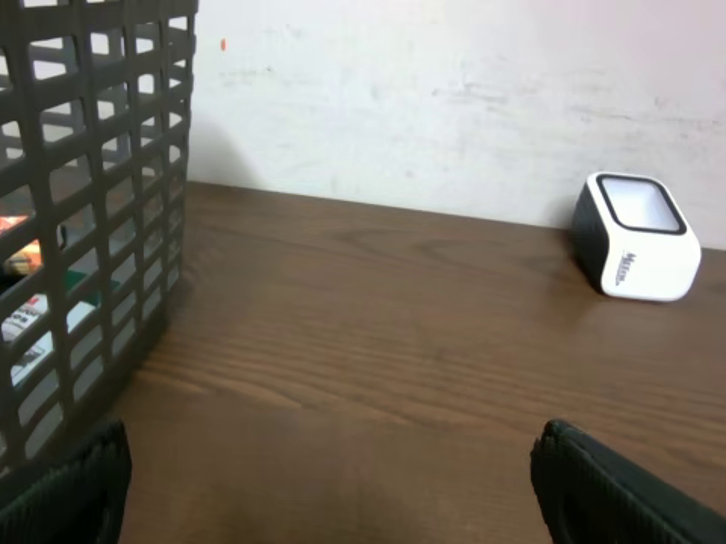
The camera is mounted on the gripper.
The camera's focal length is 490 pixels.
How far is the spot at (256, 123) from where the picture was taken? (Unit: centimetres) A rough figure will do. Close to 58 centimetres.
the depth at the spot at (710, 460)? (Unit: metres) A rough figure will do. It's about 0.33 metres away.
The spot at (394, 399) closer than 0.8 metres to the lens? Yes.
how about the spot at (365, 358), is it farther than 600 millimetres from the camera No.
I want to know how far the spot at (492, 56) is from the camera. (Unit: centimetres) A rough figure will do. Close to 53 centimetres.
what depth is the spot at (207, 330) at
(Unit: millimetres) Maybe 375 millimetres.
